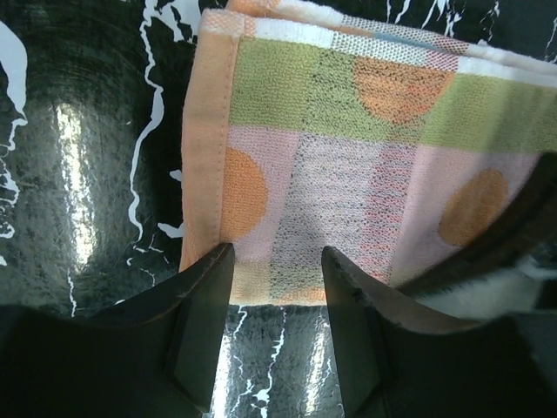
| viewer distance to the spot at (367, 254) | 6.4 inches |
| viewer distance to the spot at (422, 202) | 6.3 inches |
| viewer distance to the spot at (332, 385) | 8.3 inches |
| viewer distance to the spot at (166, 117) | 4.9 inches |
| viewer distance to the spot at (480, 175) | 6.5 inches |
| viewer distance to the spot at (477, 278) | 5.4 inches |
